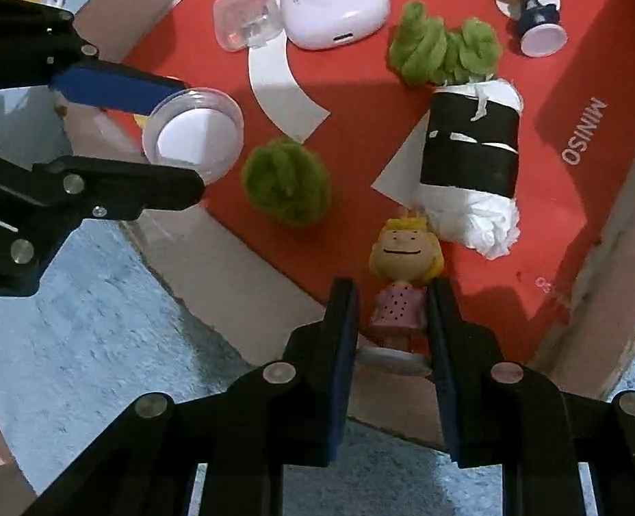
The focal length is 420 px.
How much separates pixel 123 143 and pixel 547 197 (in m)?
0.194

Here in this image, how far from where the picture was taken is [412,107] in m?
0.160

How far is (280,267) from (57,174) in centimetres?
8.8

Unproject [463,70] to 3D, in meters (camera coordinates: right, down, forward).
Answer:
(0.053, -0.068, 0.138)

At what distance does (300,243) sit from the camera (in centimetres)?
16.3

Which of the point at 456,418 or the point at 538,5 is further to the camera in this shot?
the point at 538,5

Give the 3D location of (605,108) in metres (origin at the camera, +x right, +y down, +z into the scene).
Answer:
(0.114, -0.057, 0.133)

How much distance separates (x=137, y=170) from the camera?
0.412 ft

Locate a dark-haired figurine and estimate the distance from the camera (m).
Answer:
[525, 4], 0.138 m

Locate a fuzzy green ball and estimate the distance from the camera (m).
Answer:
[286,182], 0.138 m

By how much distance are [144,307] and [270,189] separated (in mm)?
88

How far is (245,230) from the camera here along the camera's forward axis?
0.556ft

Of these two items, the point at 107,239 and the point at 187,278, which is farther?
the point at 107,239

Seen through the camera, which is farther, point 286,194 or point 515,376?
point 286,194

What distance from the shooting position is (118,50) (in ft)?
0.719

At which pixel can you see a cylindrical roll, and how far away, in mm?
(471, 165), 128 mm

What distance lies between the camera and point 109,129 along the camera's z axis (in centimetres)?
19.8

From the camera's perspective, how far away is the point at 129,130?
200 millimetres

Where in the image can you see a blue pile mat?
(132, 315)

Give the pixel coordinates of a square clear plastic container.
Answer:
(247, 24)

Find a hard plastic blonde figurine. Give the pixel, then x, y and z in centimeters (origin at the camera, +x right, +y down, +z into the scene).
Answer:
[403,274], at (2.4, 0.5, 11.9)

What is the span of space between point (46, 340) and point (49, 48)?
0.152m

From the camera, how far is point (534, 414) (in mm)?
65
